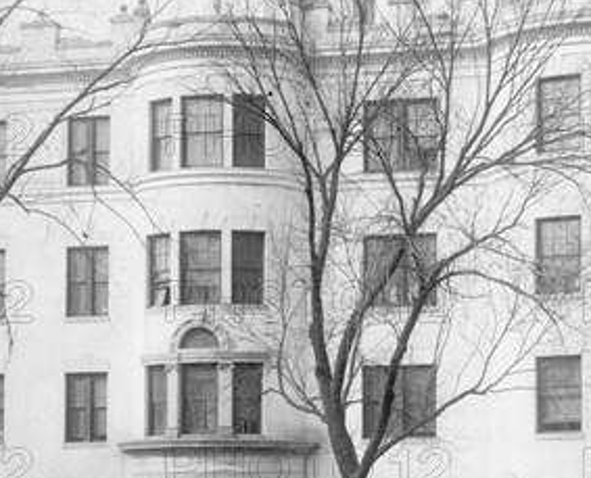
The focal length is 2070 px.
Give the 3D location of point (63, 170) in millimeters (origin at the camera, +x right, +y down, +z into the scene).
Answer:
(-5726, -1701, 51346)

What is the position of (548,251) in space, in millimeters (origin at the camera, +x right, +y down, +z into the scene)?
(5644, 278, 45987)

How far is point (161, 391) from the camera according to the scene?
48394 millimetres

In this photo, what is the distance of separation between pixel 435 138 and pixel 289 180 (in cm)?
641

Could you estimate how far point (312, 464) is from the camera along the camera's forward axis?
48264mm

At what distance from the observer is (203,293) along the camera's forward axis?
4781 cm

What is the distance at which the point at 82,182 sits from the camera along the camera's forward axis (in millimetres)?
50977

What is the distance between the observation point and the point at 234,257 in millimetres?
47801

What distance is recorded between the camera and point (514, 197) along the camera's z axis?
47.3 meters

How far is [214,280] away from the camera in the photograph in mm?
47807

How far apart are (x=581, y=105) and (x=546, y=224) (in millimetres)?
3130

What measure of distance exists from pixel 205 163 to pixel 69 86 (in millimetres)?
4943

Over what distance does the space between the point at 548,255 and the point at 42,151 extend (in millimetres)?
13548

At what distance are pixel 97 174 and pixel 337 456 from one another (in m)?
17.5

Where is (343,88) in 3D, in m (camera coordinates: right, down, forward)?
(0.83, -2.60, 35.74)

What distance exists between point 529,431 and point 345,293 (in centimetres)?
534

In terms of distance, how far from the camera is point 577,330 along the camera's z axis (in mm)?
44435

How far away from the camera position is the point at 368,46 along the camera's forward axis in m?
46.2
